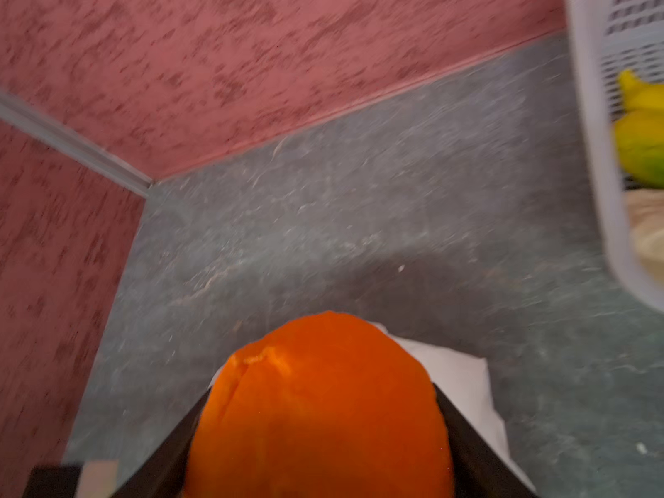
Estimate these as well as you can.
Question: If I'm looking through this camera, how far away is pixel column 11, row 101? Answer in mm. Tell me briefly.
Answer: Pixel column 11, row 101 lies at roughly 518 mm from the camera.

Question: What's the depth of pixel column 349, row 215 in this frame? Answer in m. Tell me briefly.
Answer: Measured from the camera, pixel column 349, row 215 is 0.429 m away.

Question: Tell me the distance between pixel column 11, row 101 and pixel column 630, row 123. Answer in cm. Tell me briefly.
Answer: The Euclidean distance from pixel column 11, row 101 to pixel column 630, row 123 measures 95.9 cm.

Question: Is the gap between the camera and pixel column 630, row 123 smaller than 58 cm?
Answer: yes

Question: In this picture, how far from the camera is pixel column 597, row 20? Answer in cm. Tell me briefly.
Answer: The distance from the camera to pixel column 597, row 20 is 32.6 cm.

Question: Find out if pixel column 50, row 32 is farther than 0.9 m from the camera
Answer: no

